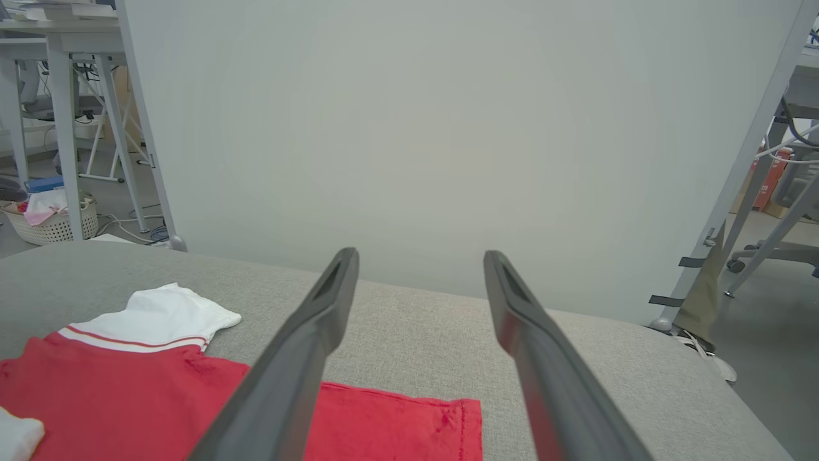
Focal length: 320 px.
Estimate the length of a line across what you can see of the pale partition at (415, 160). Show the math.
True size ≈ 117.3 cm
Edge pixels: (159, 160), (734, 160)
Apparent size = 734 - 159 = 575 px
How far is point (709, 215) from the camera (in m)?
0.541
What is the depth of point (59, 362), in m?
0.284
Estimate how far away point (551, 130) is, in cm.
54.4
